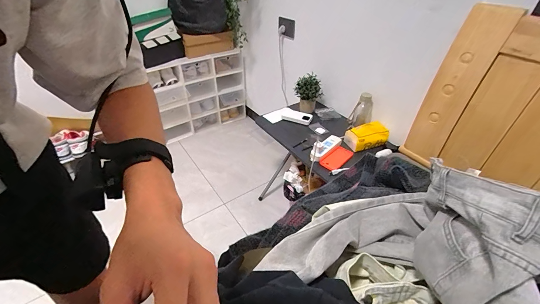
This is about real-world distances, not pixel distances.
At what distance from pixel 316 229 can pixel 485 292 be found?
0.762 ft

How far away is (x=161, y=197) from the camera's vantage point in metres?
0.256

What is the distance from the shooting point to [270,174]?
1.682 metres

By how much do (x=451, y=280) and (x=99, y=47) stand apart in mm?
504

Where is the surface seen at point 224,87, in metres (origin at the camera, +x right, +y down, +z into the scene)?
(-0.361, -0.517, 2.073)

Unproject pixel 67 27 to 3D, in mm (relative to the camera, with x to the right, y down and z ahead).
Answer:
(-192, -118, 247)

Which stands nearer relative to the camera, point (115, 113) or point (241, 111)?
point (115, 113)

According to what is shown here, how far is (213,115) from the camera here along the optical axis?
6.827 feet

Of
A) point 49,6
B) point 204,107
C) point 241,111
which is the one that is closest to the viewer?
point 49,6

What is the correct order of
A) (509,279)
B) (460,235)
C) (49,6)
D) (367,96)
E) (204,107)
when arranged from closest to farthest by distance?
(49,6) < (509,279) < (460,235) < (367,96) < (204,107)

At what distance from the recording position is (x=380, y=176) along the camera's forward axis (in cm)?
74.8

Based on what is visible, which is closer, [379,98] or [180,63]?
[379,98]

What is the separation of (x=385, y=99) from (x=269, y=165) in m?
0.859

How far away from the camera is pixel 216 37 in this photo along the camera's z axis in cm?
174.7

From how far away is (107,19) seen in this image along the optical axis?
0.280m

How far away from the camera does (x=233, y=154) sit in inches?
76.71

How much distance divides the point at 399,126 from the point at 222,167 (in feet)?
3.821

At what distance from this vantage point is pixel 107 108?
1.143 feet

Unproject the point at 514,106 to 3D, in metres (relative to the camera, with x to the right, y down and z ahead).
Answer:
(0.660, -0.122, 0.703)

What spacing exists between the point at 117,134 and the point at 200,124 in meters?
1.764

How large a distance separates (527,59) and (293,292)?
2.702 ft

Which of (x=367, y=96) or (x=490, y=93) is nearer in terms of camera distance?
(x=490, y=93)

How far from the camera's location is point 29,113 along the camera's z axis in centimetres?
42.4
